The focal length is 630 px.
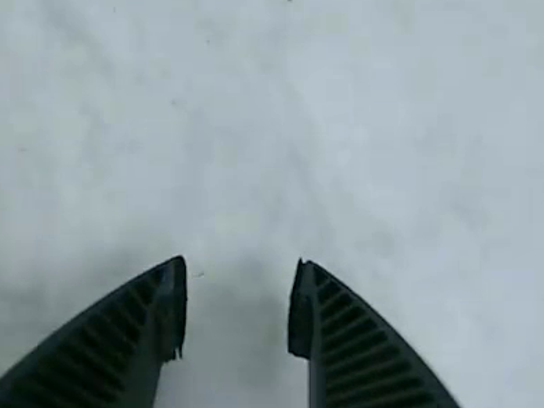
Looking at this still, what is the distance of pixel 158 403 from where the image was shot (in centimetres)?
14.1

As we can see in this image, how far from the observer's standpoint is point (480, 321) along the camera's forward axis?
146 millimetres

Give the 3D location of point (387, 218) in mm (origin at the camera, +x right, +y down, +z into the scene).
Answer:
(26, 3, 146)

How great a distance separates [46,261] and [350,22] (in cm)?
9.0

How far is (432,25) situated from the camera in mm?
150

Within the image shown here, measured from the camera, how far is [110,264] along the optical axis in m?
0.143

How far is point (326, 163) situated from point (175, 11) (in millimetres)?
50

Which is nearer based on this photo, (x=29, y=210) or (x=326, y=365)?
(x=326, y=365)

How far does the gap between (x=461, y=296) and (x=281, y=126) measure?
2.18 inches

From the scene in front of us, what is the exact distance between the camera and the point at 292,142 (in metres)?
0.147

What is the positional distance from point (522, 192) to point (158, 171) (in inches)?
3.24

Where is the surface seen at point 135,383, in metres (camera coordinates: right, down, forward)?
(-0.022, 0.029, 0.101)

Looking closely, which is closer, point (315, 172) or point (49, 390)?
point (49, 390)

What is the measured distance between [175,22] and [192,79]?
0.56 inches

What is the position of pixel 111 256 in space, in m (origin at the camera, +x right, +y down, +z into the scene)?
(-0.037, 0.012, 0.143)

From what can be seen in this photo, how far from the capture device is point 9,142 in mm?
144

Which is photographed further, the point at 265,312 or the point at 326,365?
the point at 265,312

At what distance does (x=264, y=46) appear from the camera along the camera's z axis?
0.485 feet

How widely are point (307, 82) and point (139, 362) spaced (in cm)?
7.6

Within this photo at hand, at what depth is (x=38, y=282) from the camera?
0.465ft

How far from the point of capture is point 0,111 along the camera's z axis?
14.4 cm
